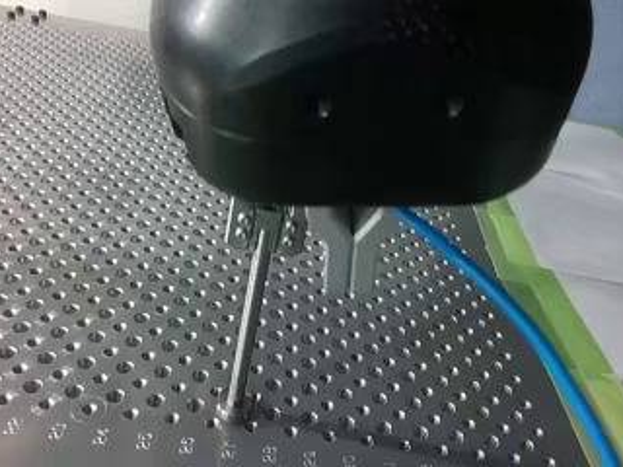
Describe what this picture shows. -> A dark metal plate covered in rows of holes fills most of the view, with numbers marked along its near edge. A rounded black part hangs over it at the top, with grey jaws and a thin metal rod below. A blue cable curves down the right side, near some green tape and white sheets.
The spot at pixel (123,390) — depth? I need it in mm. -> around 299 mm
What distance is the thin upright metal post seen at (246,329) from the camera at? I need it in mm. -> around 270 mm
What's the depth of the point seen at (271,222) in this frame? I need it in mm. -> around 239 mm
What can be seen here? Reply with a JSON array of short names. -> ["perforated metal plate", "rounded black part", "grey gripper jaws", "thin metal rod", "blue cable", "green tape", "white sheets"]
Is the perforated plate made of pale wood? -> No, the plate is dark grey and looks like metal.
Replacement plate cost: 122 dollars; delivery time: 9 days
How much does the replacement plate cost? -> 122 dollars
